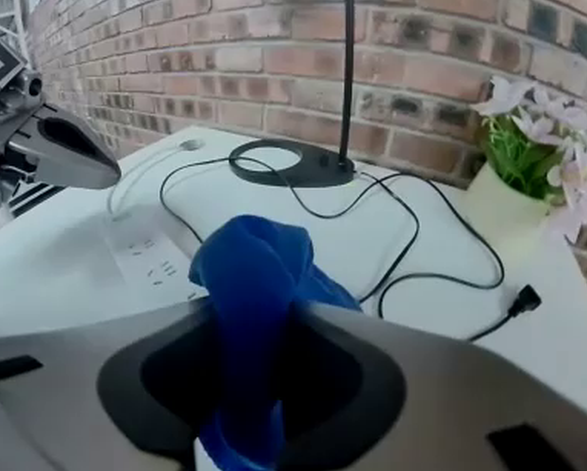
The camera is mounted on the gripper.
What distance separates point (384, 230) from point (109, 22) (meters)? I'd say 0.881 meters.
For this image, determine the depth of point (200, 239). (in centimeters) Somewhere near 24.8 centimeters.
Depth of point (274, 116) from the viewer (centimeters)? Approximately 41.0 centimeters.
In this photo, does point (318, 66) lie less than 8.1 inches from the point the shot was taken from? no
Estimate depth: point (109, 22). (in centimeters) Close to 35.9 centimeters.
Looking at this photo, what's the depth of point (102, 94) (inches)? Around 22.6 inches.
